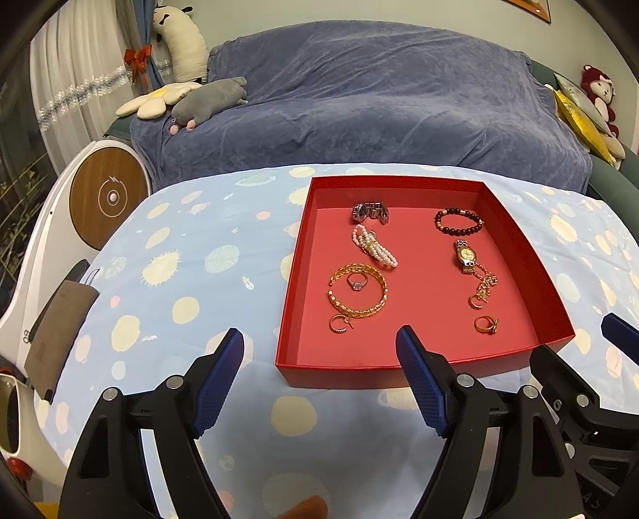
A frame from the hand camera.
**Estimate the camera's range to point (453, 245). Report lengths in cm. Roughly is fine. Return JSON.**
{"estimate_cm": 27}

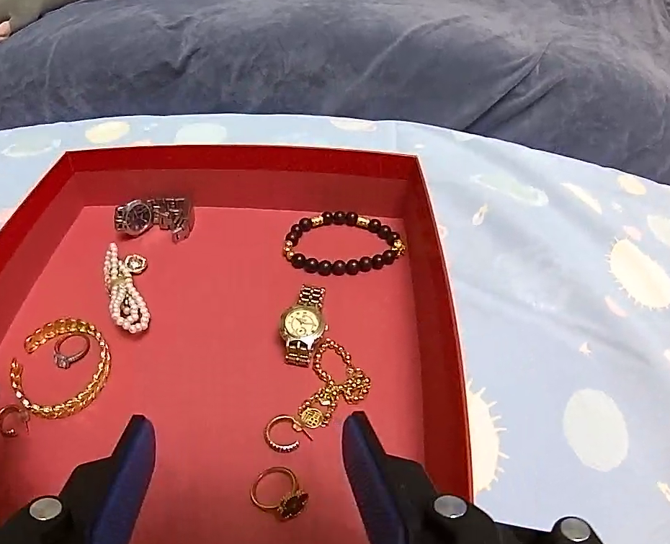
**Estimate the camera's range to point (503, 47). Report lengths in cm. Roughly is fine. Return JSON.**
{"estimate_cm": 74}

